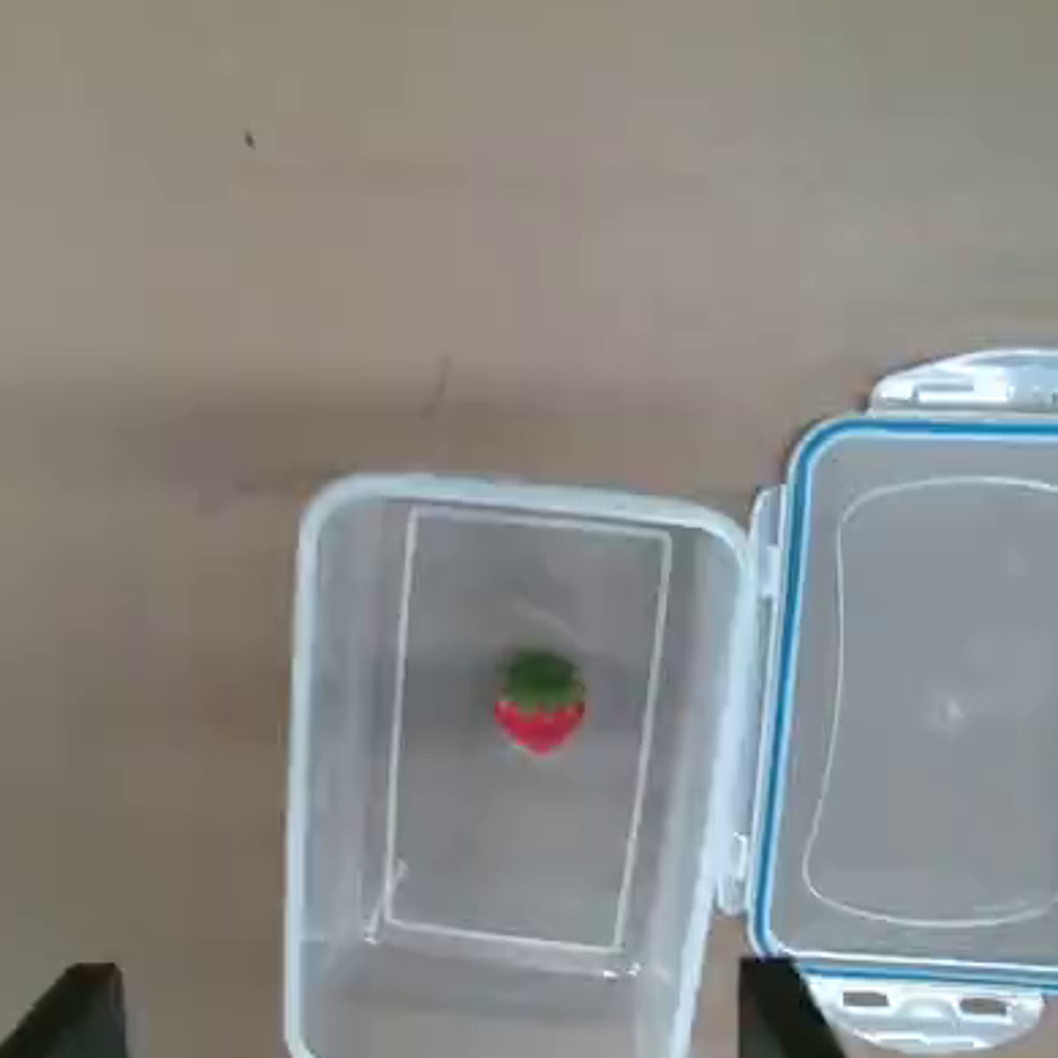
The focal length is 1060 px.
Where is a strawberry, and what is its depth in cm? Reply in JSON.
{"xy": [539, 708], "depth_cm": 34.8}
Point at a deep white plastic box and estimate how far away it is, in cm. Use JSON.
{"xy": [920, 722], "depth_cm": 35.8}
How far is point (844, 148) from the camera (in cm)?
31.6
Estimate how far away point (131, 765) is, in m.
0.39
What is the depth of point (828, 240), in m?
0.32
